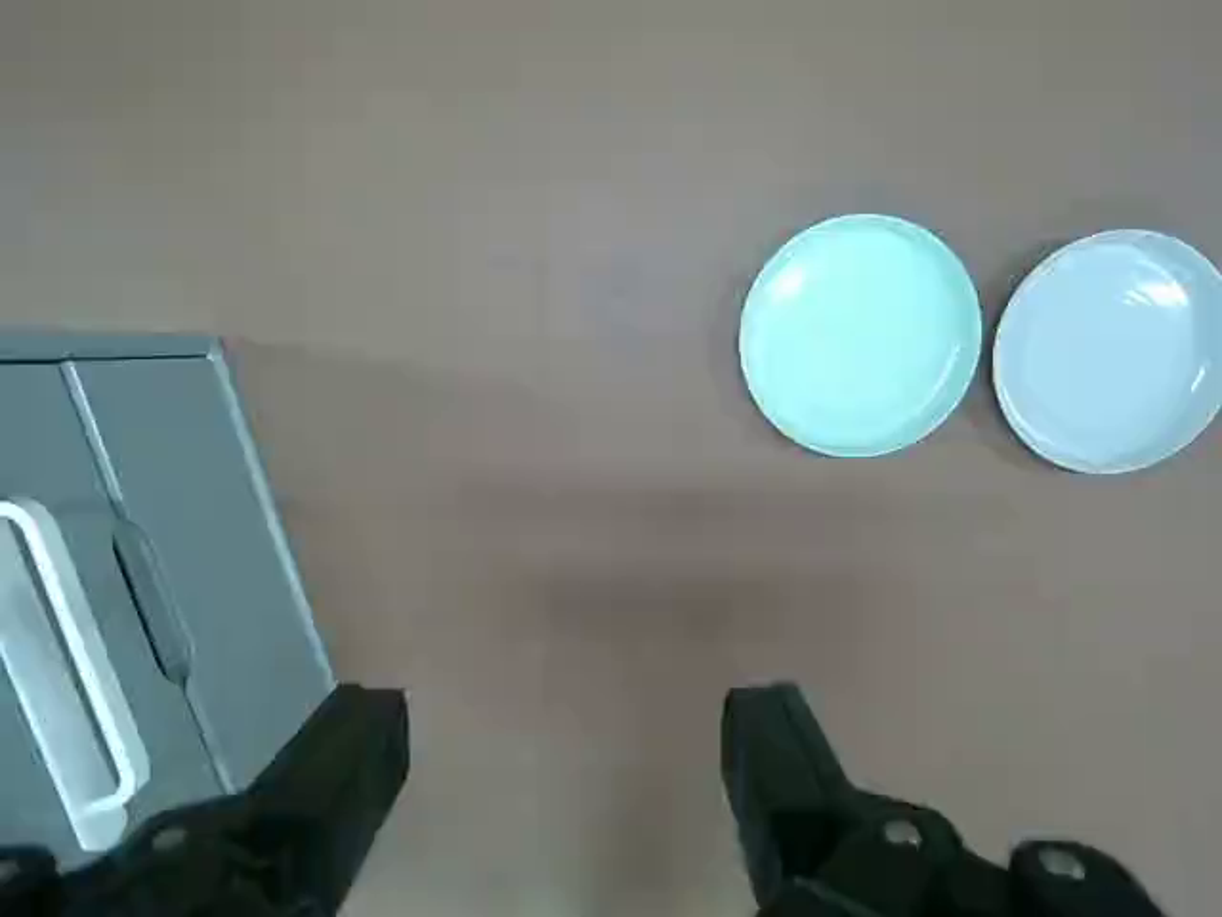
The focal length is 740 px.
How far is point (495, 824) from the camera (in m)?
0.657
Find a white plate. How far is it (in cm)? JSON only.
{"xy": [1108, 352], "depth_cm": 57.6}
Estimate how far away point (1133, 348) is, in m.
0.575
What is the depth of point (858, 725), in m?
0.630
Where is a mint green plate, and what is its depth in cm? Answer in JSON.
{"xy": [860, 339], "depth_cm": 58.2}
